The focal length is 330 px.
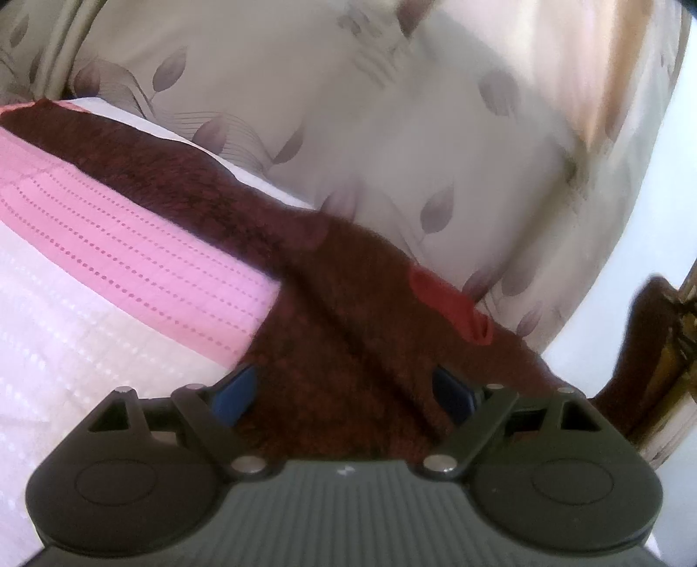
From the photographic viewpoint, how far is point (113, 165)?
0.733 ft

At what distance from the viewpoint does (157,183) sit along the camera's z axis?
24.2 cm

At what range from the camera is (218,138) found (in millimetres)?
460

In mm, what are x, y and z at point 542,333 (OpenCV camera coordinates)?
(431, 101, 624)

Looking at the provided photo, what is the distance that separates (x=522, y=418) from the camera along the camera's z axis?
0.080 meters

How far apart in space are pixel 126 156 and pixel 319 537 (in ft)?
1.088

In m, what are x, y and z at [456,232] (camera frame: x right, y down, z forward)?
(0.185, -0.095, 0.530)

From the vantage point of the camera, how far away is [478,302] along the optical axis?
594 mm

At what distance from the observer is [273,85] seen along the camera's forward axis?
422 mm

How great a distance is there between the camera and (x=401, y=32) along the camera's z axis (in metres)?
0.370

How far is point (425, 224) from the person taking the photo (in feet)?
1.729

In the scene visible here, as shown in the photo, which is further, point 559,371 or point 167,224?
point 559,371

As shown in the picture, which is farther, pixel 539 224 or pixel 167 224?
pixel 539 224

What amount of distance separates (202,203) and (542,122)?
1.688 feet

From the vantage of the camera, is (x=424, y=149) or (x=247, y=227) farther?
(x=424, y=149)

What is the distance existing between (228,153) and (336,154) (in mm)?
177

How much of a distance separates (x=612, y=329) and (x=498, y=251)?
453 mm

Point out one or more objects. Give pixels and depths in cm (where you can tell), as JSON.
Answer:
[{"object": "dark maroon knitted garment", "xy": [348, 297]}, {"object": "pink-striped bedspread", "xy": [144, 261]}, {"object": "beige leaf-patterned curtain", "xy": [392, 130], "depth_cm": 45.3}]
